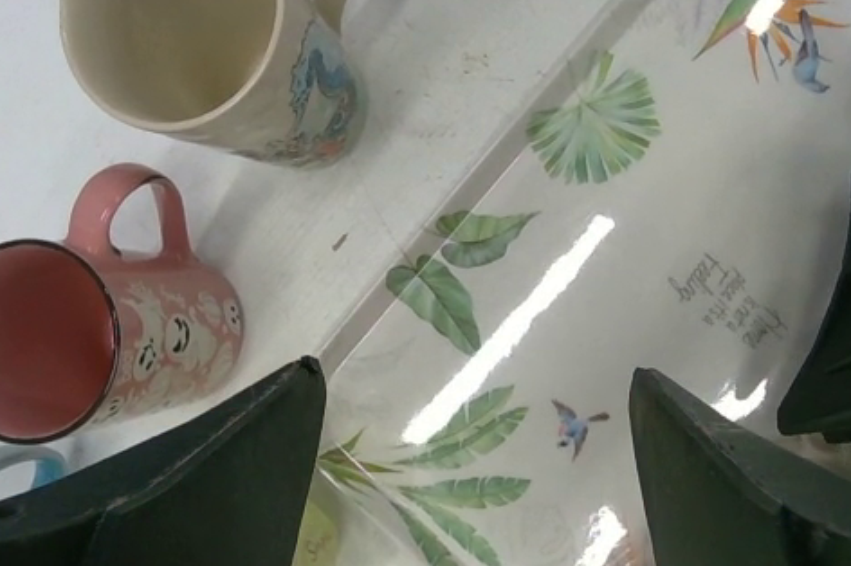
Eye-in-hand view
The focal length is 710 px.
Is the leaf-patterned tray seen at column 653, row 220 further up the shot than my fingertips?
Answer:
yes
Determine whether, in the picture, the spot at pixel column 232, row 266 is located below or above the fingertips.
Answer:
above
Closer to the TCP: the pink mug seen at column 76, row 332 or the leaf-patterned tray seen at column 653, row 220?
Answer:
the leaf-patterned tray
